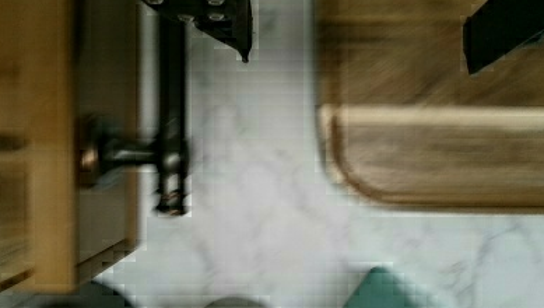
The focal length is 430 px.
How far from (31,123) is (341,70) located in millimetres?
229

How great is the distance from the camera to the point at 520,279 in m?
0.372

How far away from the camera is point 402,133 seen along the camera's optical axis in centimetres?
35.6

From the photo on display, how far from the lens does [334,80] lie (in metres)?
0.356

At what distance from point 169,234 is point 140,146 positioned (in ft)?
0.364

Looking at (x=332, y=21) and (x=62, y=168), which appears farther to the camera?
(x=332, y=21)

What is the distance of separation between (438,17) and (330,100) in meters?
0.111

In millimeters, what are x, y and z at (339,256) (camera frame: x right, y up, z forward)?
(58, -89, 374)

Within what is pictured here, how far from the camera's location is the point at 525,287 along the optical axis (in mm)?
373

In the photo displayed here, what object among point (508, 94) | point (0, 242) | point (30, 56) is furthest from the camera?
point (508, 94)

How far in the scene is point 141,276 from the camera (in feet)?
1.235

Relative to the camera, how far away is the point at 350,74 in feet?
1.166

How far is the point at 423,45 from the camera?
1.159 feet

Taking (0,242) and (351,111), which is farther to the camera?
(351,111)

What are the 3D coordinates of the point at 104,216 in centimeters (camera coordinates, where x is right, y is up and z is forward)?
(-11.8, -4.4, 30.4)

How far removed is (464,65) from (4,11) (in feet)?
1.078

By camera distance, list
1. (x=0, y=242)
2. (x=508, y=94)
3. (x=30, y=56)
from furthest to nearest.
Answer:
(x=508, y=94), (x=30, y=56), (x=0, y=242)

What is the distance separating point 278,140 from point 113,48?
0.150m

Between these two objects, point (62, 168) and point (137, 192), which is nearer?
point (62, 168)

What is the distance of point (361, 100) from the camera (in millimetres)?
355

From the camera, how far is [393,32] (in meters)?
0.354

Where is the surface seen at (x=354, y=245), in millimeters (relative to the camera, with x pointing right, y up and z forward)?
(71, -79, 374)

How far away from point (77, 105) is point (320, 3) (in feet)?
0.685
